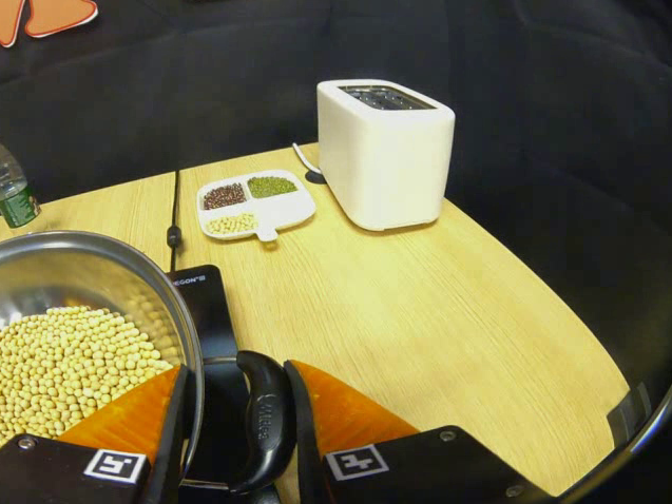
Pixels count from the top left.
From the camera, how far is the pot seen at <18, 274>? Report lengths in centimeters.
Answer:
17.4
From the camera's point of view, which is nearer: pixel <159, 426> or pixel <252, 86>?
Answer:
pixel <159, 426>
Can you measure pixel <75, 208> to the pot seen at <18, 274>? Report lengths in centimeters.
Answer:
38.6
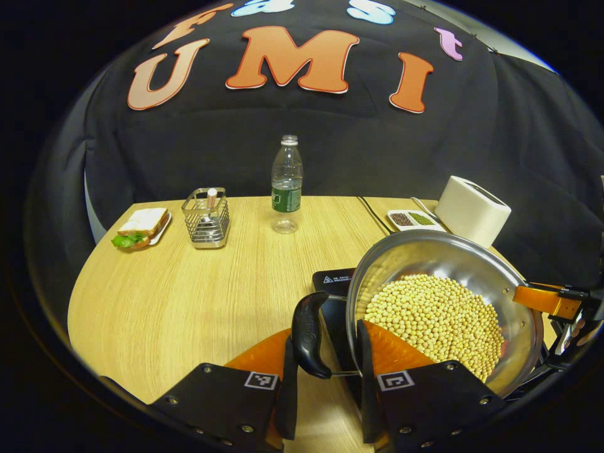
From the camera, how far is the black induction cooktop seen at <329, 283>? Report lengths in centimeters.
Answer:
26.0
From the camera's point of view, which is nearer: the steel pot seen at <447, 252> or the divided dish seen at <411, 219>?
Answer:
steel pot
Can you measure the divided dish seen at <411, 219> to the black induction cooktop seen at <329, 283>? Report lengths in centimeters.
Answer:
35.4
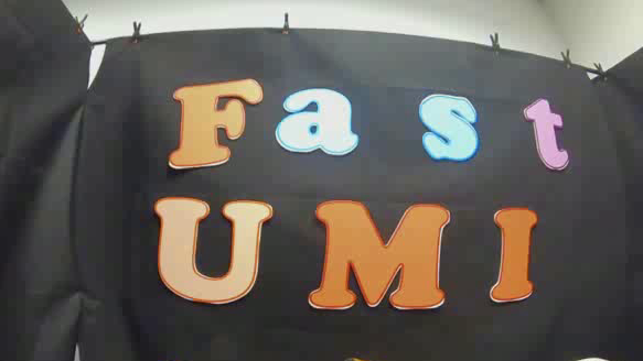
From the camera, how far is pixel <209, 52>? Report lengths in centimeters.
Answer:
98.1
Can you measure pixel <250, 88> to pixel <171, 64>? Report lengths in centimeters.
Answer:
28.5
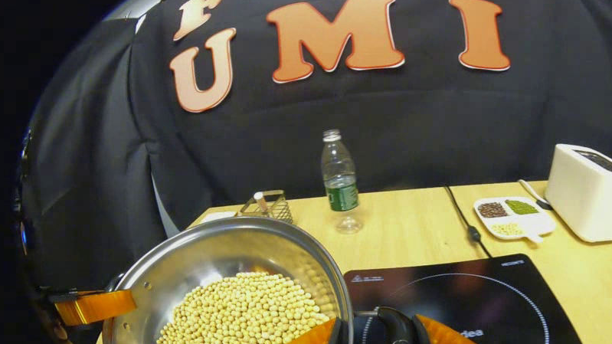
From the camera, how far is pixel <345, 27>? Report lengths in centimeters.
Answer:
55.9
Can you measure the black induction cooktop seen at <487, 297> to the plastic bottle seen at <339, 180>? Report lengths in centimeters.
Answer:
33.7
